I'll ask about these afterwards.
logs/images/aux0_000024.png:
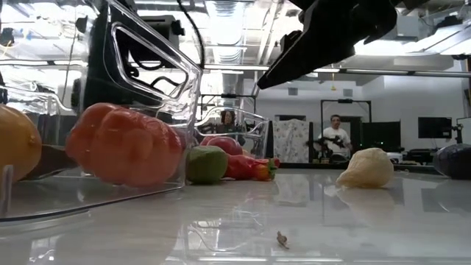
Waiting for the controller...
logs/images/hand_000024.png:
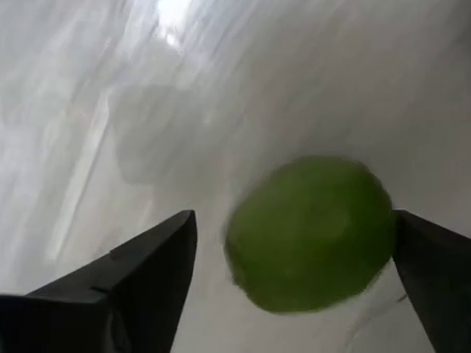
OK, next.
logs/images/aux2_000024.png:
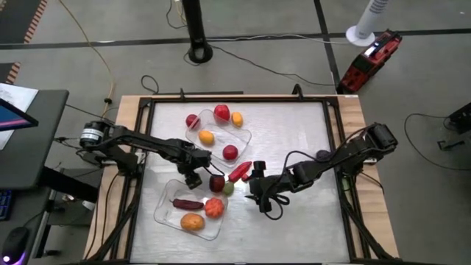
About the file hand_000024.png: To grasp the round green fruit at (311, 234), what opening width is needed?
2.3 inches
